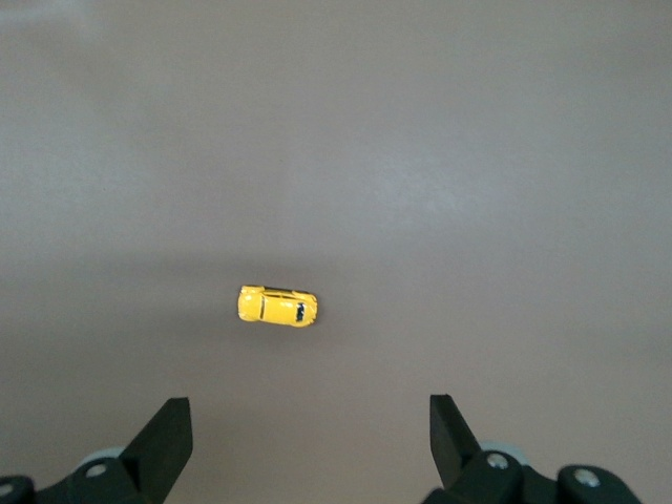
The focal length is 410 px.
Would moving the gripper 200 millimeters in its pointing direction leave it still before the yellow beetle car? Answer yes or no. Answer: yes
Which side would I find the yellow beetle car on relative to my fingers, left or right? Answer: To reach the yellow beetle car, the hand has to go left.
